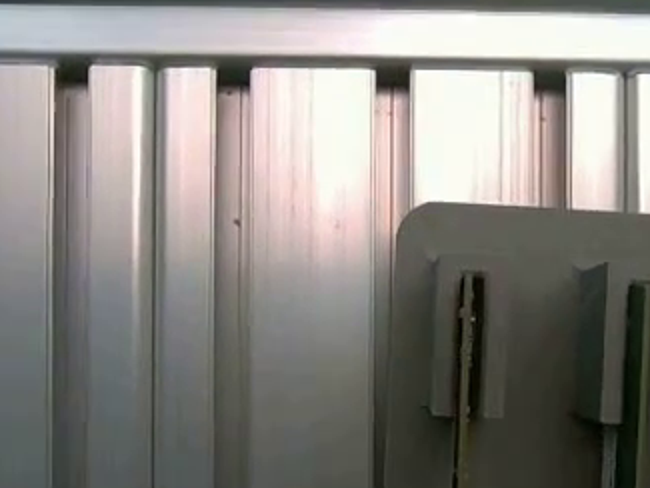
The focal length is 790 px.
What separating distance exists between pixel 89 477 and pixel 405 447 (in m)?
0.08

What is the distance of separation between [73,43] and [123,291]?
0.207 feet

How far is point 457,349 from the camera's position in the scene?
0.17 metres

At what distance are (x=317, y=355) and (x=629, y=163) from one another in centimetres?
9.3

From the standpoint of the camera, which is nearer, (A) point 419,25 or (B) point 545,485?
(B) point 545,485

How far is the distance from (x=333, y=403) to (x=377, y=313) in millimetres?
25

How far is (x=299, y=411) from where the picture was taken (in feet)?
0.64

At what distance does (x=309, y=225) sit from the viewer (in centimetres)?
20.0

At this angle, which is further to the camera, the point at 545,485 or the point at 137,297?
the point at 137,297

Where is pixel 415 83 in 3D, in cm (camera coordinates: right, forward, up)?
(2.3, 20.3, 4.0)

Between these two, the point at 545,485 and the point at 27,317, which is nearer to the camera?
the point at 545,485

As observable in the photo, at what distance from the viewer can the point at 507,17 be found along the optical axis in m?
0.20

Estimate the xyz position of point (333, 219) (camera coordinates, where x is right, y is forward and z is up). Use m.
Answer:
(0.002, 0.200, 0.006)

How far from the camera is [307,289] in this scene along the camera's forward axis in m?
0.20

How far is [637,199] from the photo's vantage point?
19.5cm

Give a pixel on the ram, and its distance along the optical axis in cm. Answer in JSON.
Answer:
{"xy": [467, 389], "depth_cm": 16.5}

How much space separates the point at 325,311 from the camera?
19.7cm

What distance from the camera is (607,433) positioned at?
174mm
